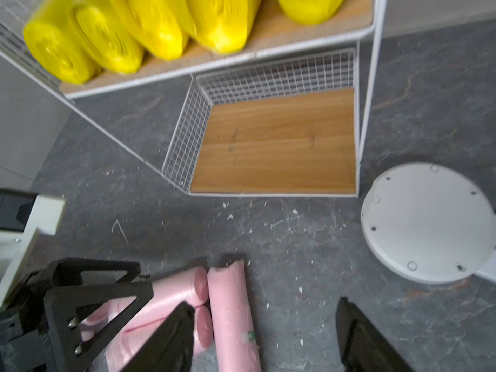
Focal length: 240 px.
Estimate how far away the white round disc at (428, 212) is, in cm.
24.8
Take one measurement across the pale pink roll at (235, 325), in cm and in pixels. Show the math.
True span ≈ 4.8 cm
Edge pixels: (213, 330), (252, 323)
Span in pixels = √((252 - 213)² + (330 - 323)²) = 40 px
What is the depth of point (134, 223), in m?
0.448
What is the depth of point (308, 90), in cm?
43.7
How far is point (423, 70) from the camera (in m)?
0.393
